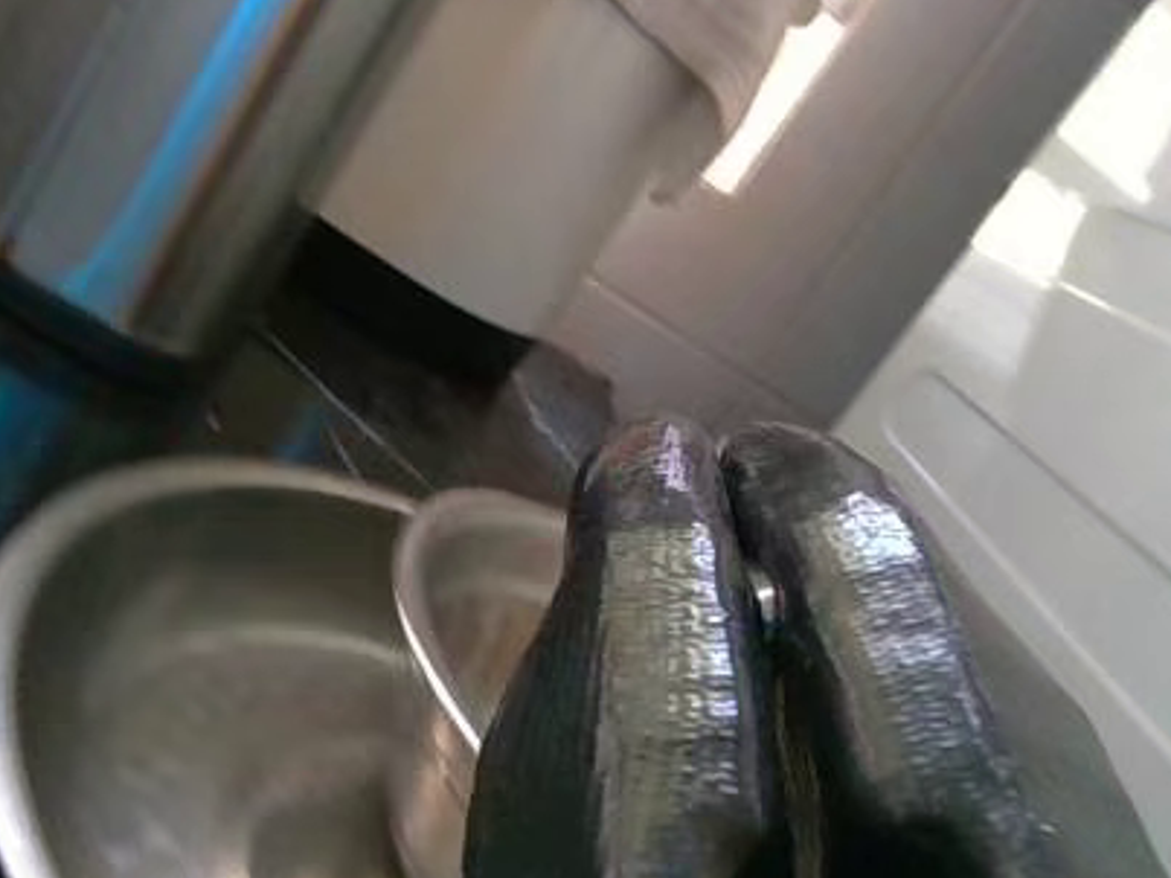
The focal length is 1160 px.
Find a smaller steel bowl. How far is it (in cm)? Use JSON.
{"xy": [477, 556], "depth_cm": 25.3}
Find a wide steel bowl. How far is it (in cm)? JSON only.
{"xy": [187, 667], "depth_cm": 21.2}
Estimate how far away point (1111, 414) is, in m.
0.381
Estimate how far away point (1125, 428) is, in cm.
37.1
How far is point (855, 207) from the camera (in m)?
0.671
